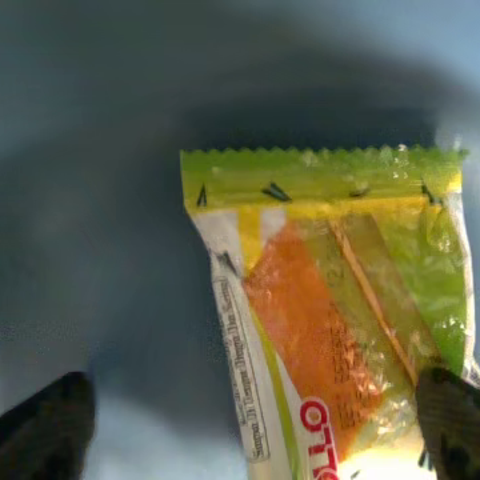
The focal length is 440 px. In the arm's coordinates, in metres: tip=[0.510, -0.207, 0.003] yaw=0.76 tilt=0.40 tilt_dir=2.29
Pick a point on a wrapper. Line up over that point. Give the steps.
Wrapper: at (331, 227)
Spot straight below the gripper: (247, 394)
Gap right in the picture ≈ 0.015 m
Gap up in the picture ≈ 0.036 m
Picture right, in the arm's axes = (cos(yaw), sin(yaw)) = (cos(0.76), sin(0.76)) = (0.725, 0.689)
Picture up, in the arm's axes = (-sin(yaw), cos(yaw)) = (-0.689, 0.725)
Move = gap right · picture right + gap up · picture up = 0.015 · (0.725, 0.689) + 0.036 · (-0.689, 0.725) = (-0.014, 0.036) m
Goal = tip + move = (0.510, -0.207) + (-0.014, 0.036) = (0.496, -0.171) m
Distance to move = √((-0.014)² + 0.036²) = 0.039 m
Already lined up (within 0.02 m)? 0.039 ≥ 0.02, so no
